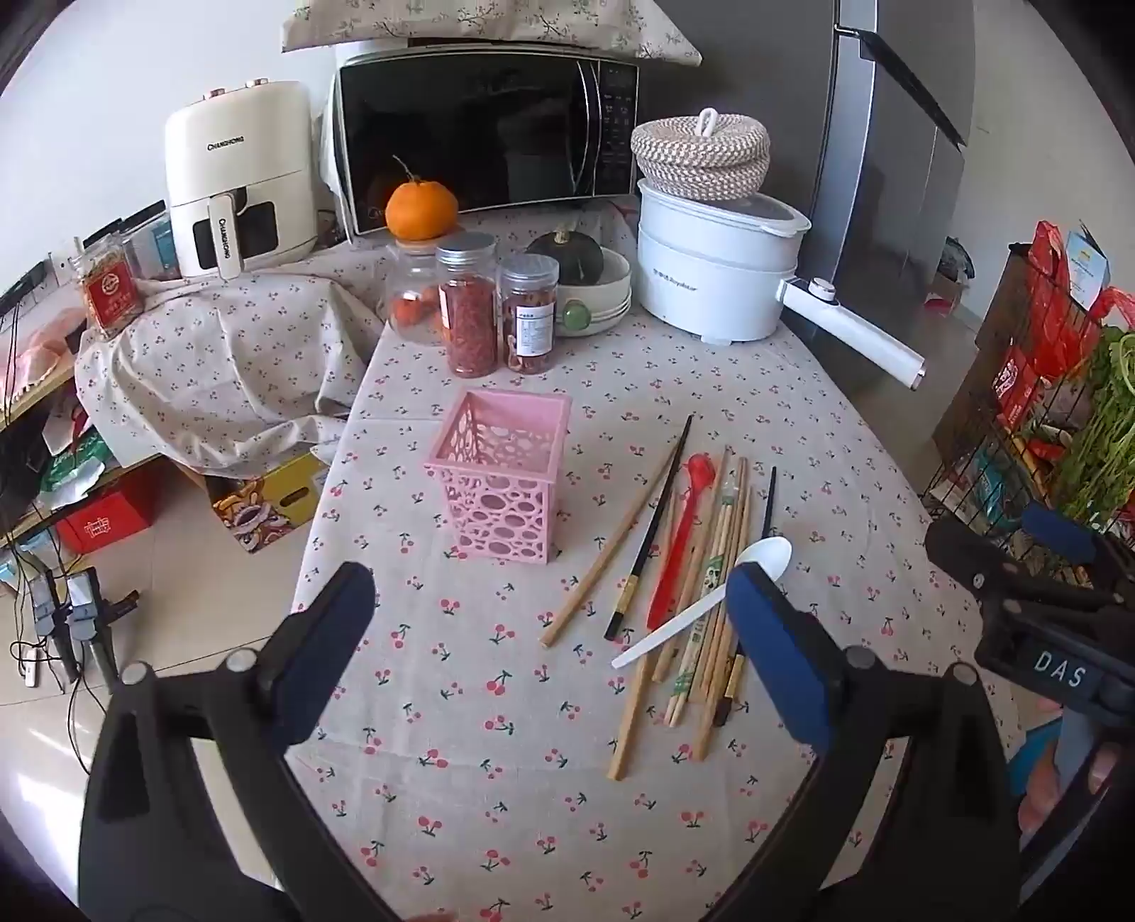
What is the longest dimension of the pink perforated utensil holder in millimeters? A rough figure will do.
118 millimeters.
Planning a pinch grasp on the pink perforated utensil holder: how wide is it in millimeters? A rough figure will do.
75 millimeters.
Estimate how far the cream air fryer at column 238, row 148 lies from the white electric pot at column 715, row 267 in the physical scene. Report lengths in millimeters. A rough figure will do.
628 millimeters.
